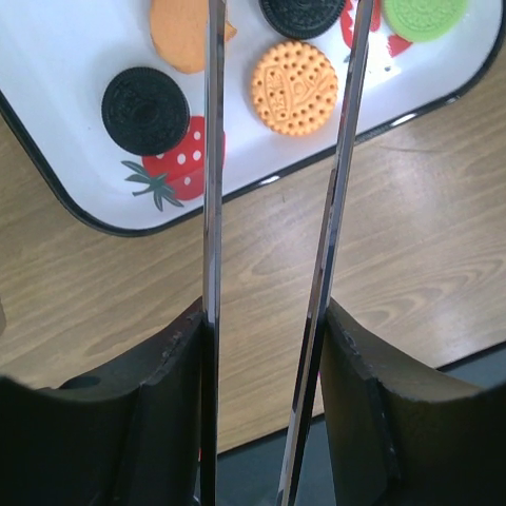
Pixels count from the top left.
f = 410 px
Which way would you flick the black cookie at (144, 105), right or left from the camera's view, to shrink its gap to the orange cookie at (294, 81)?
Right
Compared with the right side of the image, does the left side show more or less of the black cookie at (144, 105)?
More
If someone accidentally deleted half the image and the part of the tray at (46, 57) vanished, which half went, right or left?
Left
